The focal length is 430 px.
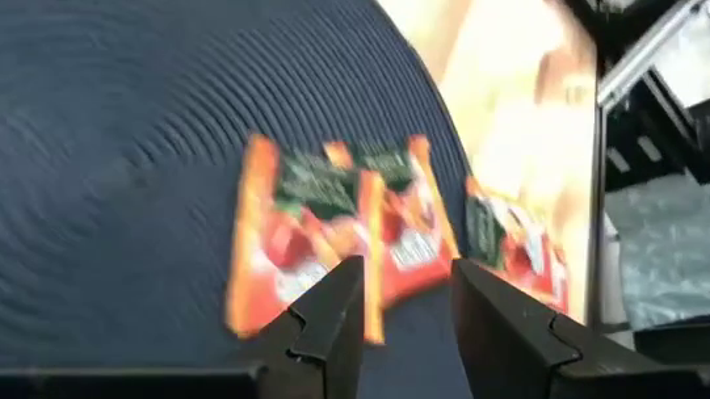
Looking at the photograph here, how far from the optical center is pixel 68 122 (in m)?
0.145

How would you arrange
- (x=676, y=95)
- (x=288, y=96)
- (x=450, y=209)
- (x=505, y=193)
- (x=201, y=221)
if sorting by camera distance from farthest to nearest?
(x=676, y=95) → (x=505, y=193) → (x=450, y=209) → (x=288, y=96) → (x=201, y=221)

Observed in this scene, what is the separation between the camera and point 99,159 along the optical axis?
0.147 meters

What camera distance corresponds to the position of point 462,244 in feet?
0.789

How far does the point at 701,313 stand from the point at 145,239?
2.185 meters

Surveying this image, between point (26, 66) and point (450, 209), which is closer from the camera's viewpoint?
point (26, 66)

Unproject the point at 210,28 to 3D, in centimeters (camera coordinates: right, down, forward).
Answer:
(-6.3, -7.5, 19.0)

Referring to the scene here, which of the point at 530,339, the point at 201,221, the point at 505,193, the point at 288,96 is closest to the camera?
the point at 530,339

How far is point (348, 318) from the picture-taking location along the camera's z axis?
74 millimetres

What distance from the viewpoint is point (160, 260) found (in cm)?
14.8

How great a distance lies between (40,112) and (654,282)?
7.731 feet

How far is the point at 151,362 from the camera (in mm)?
136

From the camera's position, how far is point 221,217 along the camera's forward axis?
165mm

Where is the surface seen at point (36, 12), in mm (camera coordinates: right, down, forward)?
(-109, -64, 151)

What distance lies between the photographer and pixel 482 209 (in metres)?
0.255

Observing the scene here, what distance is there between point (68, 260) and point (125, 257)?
0.60 inches

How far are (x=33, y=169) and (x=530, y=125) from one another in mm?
318

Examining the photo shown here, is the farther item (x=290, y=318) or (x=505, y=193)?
(x=505, y=193)

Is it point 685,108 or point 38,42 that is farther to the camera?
point 685,108

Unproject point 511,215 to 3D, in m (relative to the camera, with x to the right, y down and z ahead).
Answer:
(0.101, 0.011, 0.268)

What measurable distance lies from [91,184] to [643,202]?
8.689 feet

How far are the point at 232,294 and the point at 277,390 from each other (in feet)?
0.423

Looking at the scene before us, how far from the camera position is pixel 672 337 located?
1709 mm
